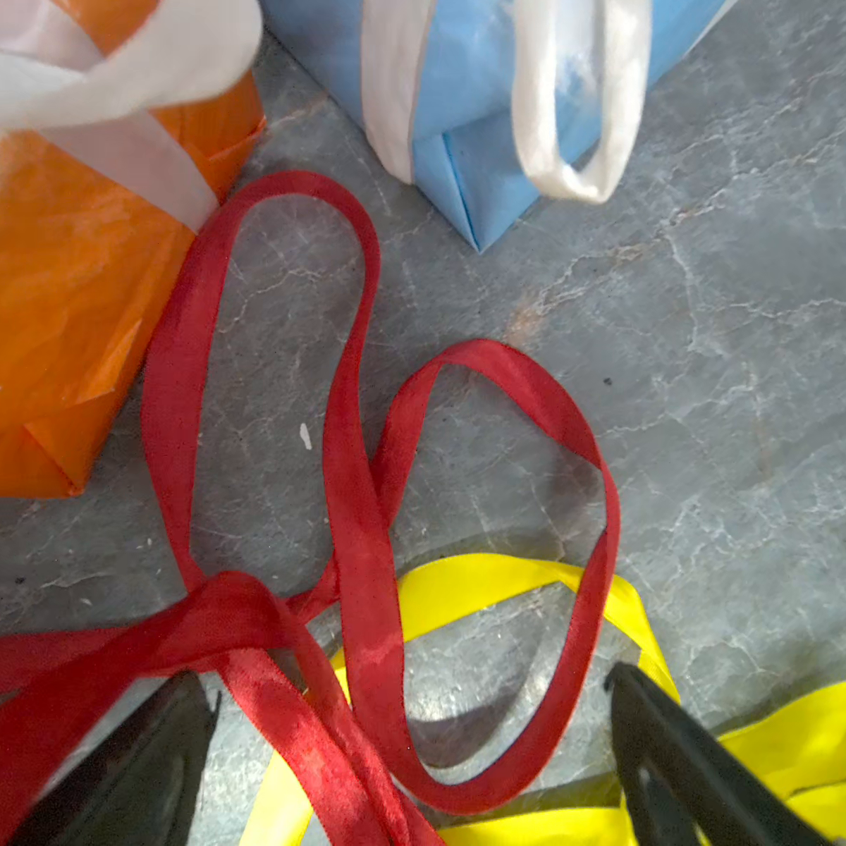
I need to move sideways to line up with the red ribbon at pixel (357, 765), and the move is 1.7 centimetres left.
